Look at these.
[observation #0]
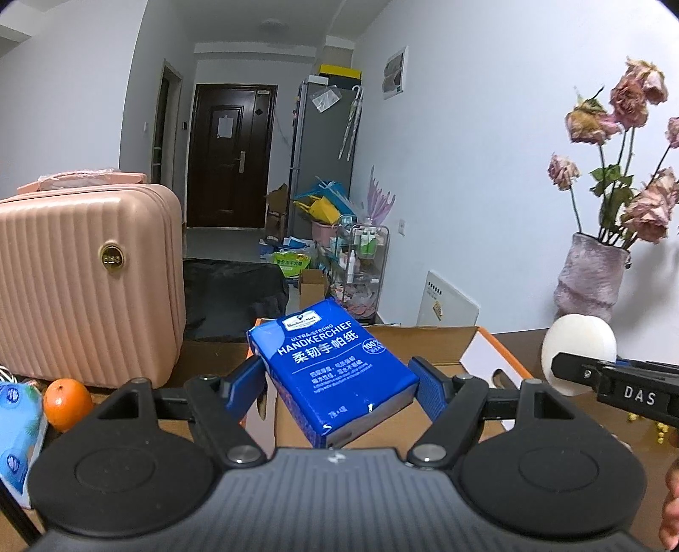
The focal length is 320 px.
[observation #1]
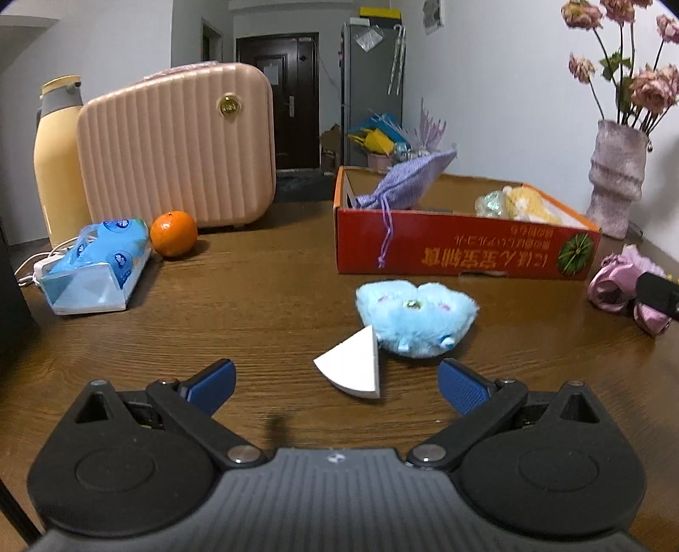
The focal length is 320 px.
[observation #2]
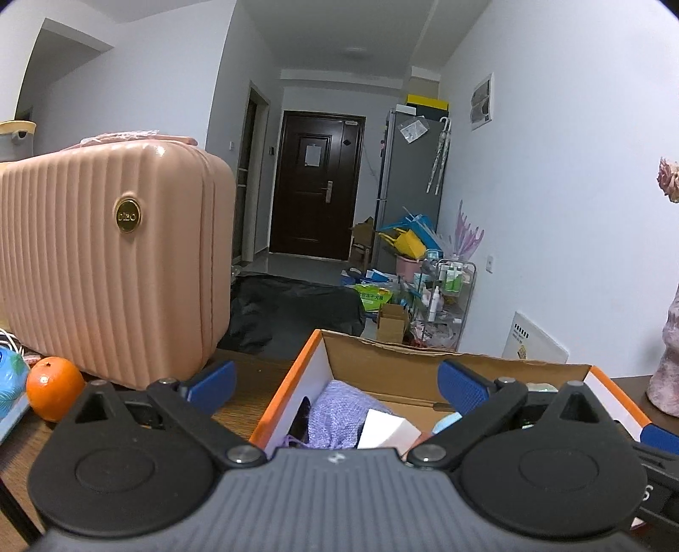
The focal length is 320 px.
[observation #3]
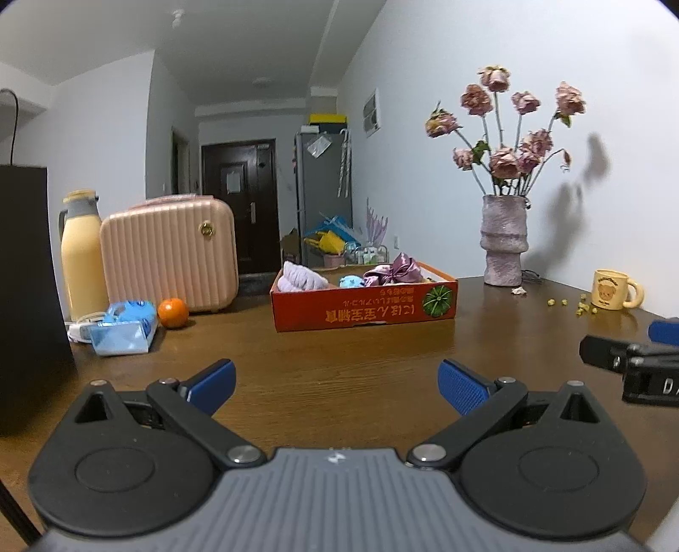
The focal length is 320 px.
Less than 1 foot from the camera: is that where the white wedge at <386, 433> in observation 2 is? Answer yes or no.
Yes
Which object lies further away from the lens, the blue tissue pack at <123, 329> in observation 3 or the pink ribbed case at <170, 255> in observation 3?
The pink ribbed case
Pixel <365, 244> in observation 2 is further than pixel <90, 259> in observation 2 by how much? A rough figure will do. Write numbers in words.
Thirteen feet
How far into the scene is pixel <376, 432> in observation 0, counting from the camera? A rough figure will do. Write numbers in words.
One foot
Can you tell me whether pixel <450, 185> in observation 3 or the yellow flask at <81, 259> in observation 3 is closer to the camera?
The yellow flask at <81, 259> in observation 3
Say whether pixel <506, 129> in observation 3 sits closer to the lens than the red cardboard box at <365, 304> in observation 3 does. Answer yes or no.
No
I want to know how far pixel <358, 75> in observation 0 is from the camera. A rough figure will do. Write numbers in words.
Eight feet
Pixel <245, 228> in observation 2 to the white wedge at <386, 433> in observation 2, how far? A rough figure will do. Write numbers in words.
Thirteen feet
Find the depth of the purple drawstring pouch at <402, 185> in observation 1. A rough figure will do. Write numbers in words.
One foot
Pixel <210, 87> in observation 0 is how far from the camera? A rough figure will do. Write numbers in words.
Twelve feet
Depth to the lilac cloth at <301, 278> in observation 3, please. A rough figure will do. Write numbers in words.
Two feet
